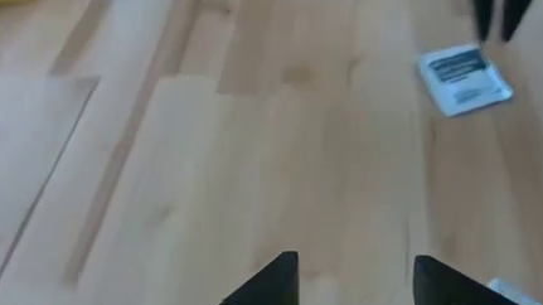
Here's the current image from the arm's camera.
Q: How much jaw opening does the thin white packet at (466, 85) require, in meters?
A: About 0.046 meters.
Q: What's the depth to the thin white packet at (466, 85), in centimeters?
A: About 26.1 centimeters.
